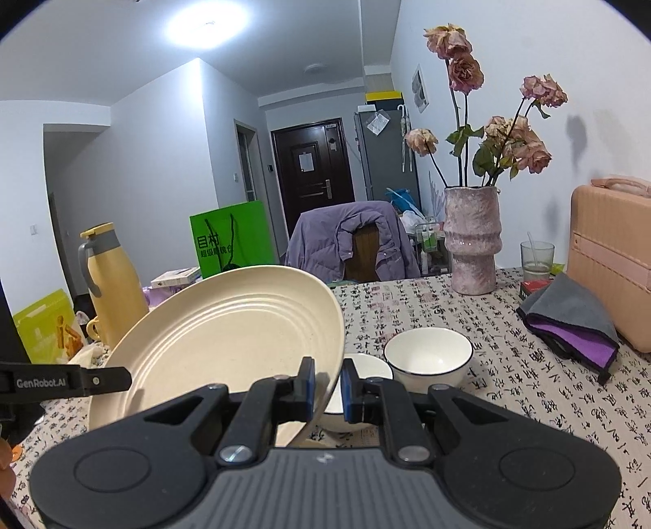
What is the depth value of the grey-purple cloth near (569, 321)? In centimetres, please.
Roughly 35 cm.
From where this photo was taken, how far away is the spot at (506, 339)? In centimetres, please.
Roughly 45 cm.
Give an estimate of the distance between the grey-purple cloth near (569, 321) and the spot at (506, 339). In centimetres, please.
Roughly 12 cm.
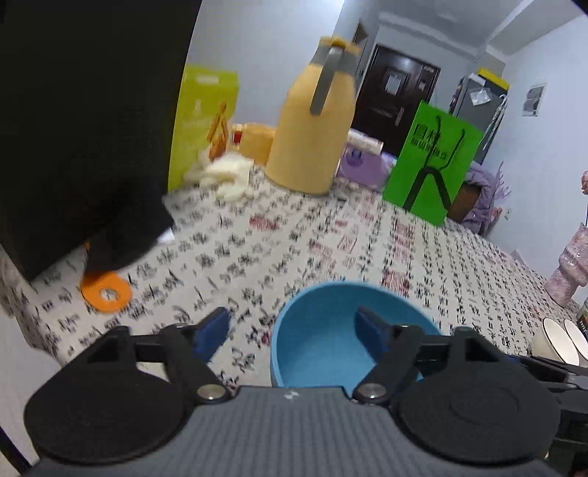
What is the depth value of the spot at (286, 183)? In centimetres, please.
Roughly 53 cm.
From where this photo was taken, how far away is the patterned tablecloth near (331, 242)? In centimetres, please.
Roughly 42 cm.
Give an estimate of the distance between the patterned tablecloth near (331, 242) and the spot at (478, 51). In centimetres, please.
Roughly 483 cm.
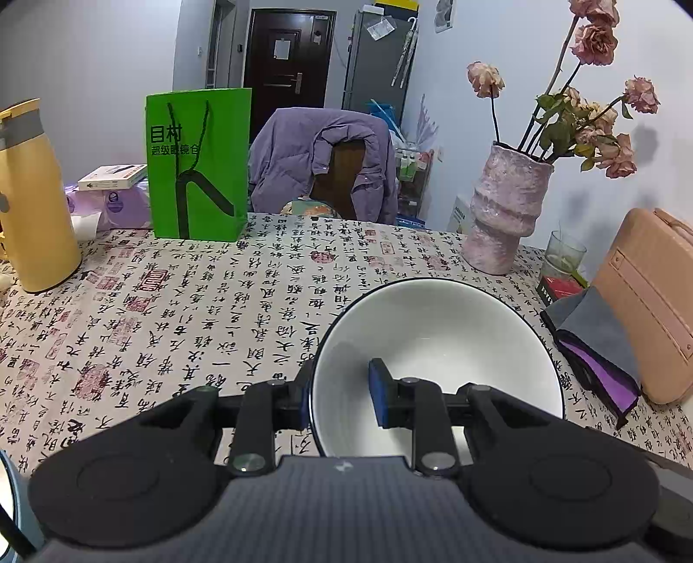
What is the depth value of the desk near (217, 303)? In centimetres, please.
Roughly 43 cm.
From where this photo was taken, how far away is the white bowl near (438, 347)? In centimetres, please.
Roughly 17 cm.
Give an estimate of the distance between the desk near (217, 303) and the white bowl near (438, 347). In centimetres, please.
Roughly 35 cm.
